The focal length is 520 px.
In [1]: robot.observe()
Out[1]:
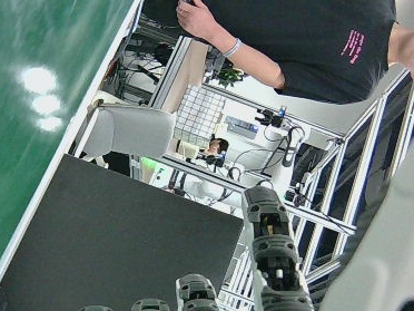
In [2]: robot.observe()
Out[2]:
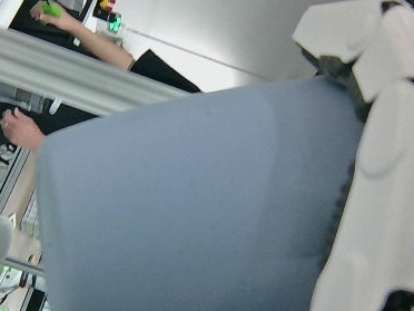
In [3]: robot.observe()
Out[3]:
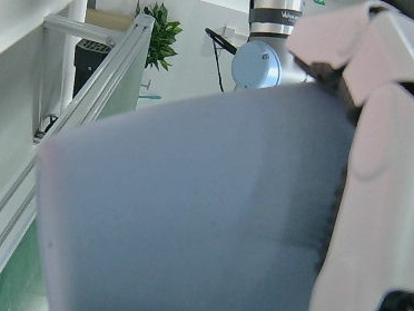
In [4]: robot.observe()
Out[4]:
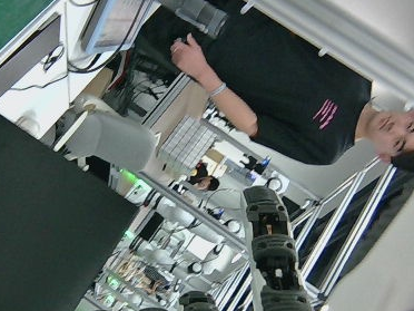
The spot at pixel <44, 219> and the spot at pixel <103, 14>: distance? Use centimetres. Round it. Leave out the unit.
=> 66
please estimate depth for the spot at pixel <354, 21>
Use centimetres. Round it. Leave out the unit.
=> 78
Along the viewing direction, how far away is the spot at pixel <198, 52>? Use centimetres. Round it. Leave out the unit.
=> 176
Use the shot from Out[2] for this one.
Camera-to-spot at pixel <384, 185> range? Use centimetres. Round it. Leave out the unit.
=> 10
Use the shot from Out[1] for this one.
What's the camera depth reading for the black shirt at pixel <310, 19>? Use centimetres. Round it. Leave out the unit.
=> 160
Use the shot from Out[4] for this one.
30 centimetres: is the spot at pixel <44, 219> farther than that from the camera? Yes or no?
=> yes
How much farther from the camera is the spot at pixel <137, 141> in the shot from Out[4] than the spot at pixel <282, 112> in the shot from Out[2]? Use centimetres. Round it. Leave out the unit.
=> 205
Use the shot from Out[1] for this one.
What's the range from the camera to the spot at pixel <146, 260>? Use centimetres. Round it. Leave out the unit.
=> 56
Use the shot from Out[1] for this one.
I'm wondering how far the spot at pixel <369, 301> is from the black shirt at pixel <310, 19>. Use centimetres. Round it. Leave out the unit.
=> 160
